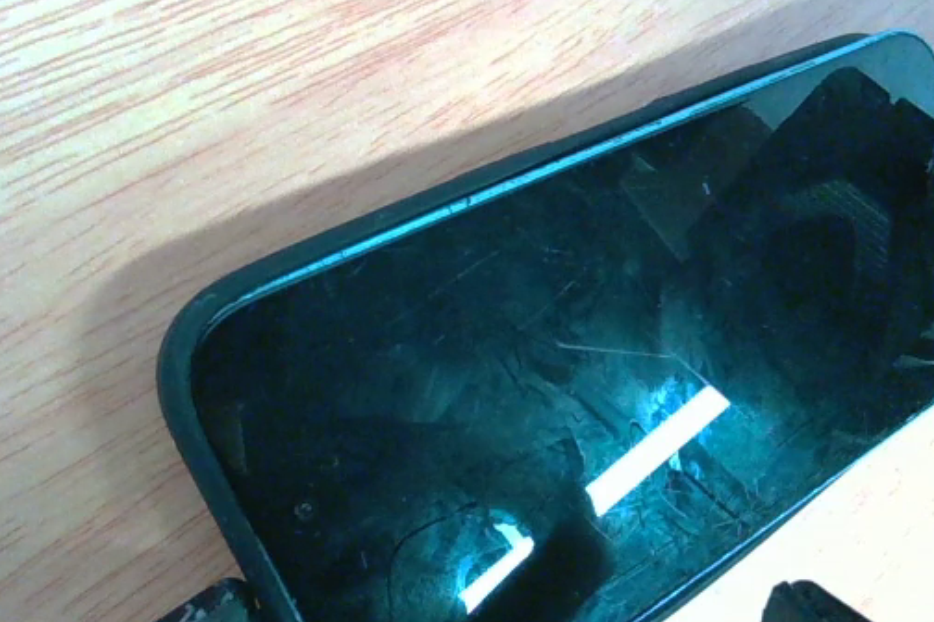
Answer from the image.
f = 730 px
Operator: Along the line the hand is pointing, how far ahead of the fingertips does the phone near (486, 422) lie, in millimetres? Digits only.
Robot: 19
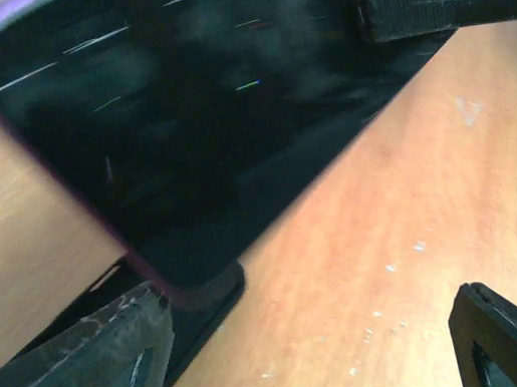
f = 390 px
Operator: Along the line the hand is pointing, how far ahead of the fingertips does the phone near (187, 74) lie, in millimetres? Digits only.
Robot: 9
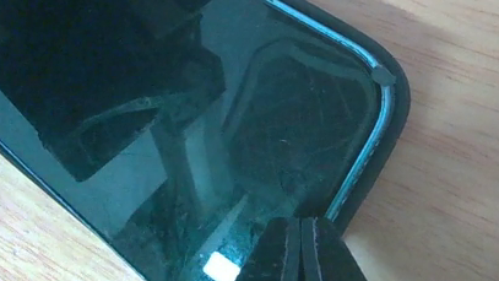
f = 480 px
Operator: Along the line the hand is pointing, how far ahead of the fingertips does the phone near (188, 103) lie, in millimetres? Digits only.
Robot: 27
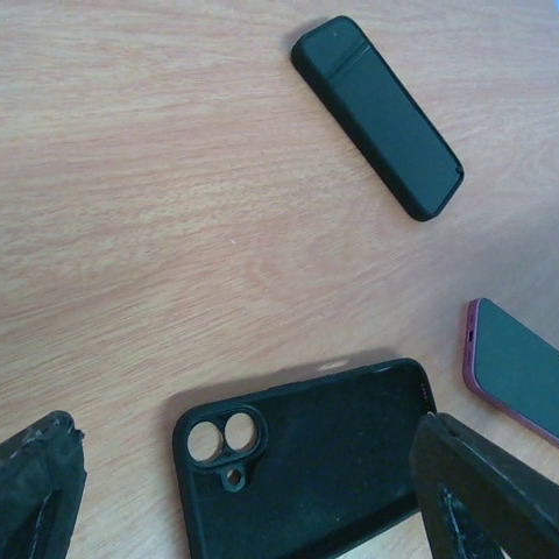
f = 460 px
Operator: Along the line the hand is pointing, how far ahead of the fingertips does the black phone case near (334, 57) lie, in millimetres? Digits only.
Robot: 278
